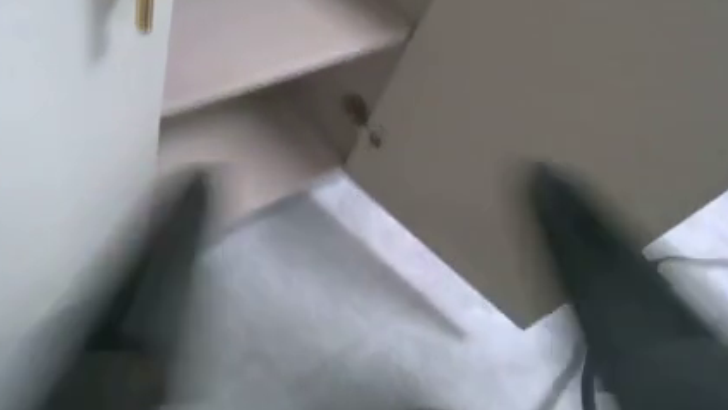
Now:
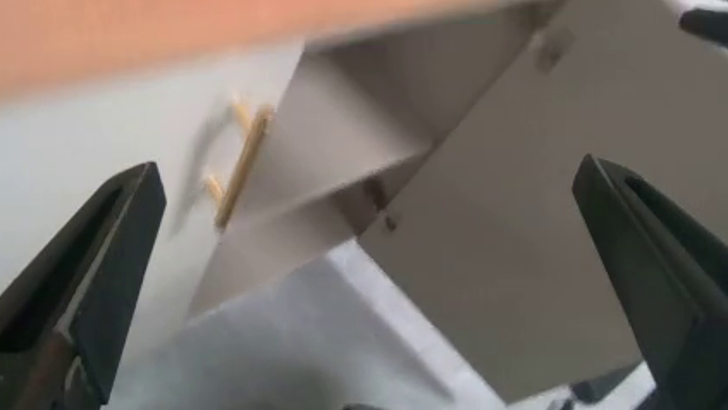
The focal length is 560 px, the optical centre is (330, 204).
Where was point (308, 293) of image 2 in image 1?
[297, 235]
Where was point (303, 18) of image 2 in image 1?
out of view
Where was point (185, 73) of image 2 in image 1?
out of view
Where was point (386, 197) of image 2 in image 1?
[366, 110]
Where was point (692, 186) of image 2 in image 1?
[694, 1]
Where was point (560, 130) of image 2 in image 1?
out of view
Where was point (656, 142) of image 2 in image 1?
out of view
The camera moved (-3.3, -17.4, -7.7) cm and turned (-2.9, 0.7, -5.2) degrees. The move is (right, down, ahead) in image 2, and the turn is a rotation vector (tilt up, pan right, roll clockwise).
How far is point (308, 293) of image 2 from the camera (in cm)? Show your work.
In image 1: (297, 235)
Lens distortion: small
With the camera's turn undone = (297, 235) rotated by (2.9, -0.7, 5.2) degrees = (289, 203)
Parallax in y = 203 - 293 = -90 px
Pixels from centre = 203 - 204 = -1 px
Depth = (focal length × move down - pixels from centre × move ahead) / parallax = (560 × (-17.4) - (-1) × (-7.7)) / (-90) = (-9744 - 7.7) / (-90) = -9751.7 / (-90) = 108.4 cm
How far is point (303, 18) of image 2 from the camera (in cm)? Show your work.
In image 1: out of view, so can't triangulate
Depth by eye ≈ 27.7 cm
